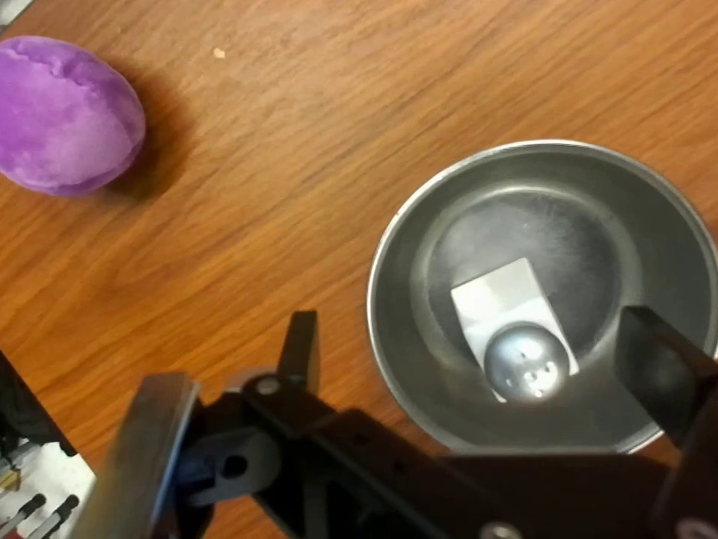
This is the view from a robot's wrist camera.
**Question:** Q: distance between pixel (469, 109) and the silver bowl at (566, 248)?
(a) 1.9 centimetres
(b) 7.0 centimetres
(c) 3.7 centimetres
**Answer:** b

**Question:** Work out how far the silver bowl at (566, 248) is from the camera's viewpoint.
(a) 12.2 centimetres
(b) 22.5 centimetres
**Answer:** b

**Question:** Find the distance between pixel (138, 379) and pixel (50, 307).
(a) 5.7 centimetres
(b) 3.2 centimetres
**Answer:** a

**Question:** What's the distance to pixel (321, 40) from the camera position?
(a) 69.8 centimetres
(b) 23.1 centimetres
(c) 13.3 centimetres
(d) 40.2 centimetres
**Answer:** b

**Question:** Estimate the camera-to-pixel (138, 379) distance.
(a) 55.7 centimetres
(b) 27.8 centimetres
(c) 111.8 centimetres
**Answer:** b

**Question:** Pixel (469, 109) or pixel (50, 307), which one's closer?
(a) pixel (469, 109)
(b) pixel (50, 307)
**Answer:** a

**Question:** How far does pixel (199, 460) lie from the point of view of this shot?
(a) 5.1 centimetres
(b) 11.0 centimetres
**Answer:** b

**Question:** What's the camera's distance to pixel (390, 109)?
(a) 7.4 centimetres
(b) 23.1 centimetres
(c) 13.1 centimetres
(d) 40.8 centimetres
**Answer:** b

